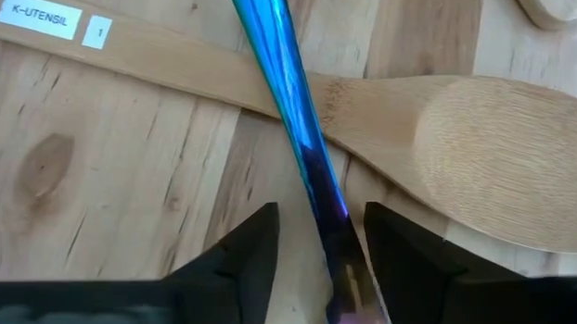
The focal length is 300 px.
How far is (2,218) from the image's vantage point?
0.355 ft

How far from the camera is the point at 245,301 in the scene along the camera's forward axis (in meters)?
0.063

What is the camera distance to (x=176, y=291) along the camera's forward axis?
1.39 inches

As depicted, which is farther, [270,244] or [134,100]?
[134,100]

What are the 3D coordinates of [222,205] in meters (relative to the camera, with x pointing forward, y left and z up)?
(0.110, 0.024, -0.016)

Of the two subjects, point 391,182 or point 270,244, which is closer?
point 270,244

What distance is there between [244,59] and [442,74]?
78mm

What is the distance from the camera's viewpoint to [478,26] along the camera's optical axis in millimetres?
122

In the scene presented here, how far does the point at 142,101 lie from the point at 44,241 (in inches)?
2.36

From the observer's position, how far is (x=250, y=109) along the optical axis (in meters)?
0.115

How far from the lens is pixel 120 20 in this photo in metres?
0.113

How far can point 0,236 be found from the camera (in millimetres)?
107

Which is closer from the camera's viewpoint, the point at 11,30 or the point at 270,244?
the point at 270,244

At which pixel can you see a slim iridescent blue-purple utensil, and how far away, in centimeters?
(296, 116), 9.9 centimeters

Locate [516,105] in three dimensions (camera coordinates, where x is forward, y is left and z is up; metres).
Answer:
(0.111, -0.087, 0.022)

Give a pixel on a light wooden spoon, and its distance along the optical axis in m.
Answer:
(440, 143), 0.108 m

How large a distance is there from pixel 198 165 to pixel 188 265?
0.054m

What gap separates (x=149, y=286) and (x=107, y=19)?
0.115 metres

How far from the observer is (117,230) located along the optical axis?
0.108 metres
